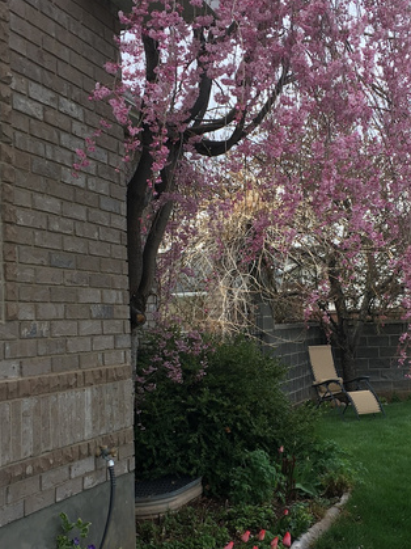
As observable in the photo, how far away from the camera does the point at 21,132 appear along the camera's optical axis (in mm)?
3389

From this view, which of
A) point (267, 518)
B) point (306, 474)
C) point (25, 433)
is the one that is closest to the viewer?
point (25, 433)

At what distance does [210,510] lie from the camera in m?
5.20

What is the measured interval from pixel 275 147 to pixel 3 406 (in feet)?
6.54

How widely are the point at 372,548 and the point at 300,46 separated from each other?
3.08m

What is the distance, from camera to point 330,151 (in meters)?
3.73

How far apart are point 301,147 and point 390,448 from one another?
437cm

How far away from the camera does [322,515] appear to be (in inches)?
202

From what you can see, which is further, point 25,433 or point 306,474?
point 306,474

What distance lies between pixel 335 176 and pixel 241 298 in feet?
17.4

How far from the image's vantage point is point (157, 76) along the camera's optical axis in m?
3.69

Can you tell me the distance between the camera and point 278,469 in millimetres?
5688

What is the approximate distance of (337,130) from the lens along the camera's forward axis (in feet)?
12.5

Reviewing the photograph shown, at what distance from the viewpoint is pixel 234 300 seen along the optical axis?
8969mm

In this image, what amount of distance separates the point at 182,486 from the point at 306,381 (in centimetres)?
607

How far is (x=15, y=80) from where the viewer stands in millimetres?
3368

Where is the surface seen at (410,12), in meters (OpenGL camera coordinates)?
(0.92, 1.17, -3.25)

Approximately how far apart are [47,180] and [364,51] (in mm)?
1627

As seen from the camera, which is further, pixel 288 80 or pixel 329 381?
pixel 329 381

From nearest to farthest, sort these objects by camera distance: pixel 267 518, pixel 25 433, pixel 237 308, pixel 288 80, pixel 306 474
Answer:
pixel 25 433, pixel 288 80, pixel 267 518, pixel 306 474, pixel 237 308

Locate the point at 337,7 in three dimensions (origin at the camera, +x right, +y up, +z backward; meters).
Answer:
(0.62, 1.26, -3.44)

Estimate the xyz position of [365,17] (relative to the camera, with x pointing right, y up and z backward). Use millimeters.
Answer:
(741, 1179, -3347)
